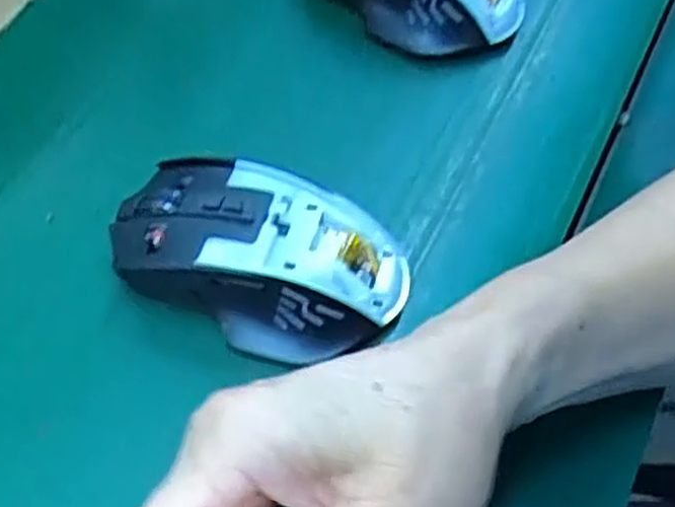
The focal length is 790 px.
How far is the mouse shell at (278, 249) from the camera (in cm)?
30.6
